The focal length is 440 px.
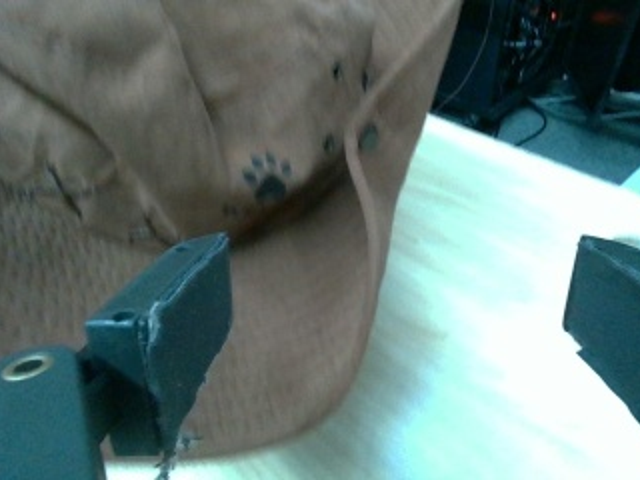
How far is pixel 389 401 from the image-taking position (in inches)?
10.14

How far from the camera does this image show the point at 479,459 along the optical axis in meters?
0.227

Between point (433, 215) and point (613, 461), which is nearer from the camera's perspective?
point (613, 461)

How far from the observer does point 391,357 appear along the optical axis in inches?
11.01

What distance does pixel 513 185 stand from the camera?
15.89 inches

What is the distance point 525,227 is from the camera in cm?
36.0

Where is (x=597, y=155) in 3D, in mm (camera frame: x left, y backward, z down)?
(-996, -1479, -306)

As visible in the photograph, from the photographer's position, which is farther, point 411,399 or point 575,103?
point 575,103

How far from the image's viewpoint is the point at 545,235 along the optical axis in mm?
351

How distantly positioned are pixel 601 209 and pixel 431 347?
0.725ft

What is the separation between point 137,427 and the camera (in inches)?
2.83

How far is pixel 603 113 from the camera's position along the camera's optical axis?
1624mm

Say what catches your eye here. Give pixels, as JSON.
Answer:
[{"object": "hat", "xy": [151, 181]}]

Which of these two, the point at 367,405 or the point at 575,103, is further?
the point at 575,103

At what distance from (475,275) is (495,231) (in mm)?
57

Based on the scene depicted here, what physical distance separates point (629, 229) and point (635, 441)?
19.2 cm

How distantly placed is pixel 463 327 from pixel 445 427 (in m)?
0.073

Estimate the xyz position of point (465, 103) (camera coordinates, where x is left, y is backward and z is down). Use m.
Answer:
(-0.544, -1.586, -0.514)
